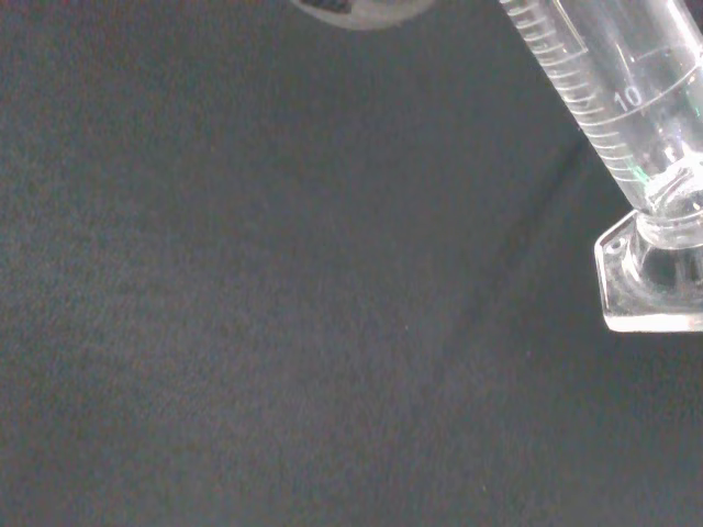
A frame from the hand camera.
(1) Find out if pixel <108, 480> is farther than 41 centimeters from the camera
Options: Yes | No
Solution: No
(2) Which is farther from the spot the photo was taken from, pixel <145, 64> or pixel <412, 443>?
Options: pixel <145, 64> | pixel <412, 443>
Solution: pixel <412, 443>
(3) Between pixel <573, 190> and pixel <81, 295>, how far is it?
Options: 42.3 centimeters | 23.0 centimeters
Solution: 23.0 centimeters
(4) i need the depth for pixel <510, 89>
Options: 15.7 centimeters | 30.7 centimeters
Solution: 30.7 centimeters
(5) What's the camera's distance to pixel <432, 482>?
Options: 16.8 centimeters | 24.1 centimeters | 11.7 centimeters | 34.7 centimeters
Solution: 34.7 centimeters
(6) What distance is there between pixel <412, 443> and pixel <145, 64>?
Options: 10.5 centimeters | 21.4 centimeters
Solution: 21.4 centimeters
